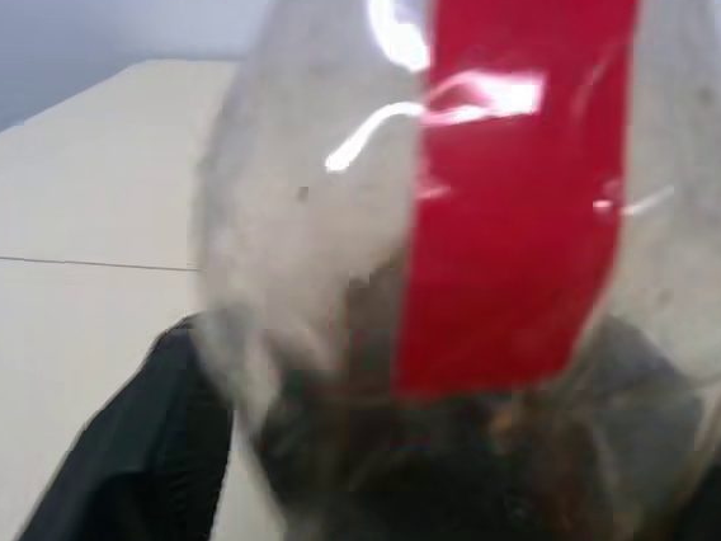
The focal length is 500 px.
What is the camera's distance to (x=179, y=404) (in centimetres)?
6.6

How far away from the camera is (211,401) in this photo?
7.3cm

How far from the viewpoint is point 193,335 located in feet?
0.253

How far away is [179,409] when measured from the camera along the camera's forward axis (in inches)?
2.58

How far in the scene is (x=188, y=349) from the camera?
0.073 m

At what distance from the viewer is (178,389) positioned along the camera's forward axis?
0.067 m
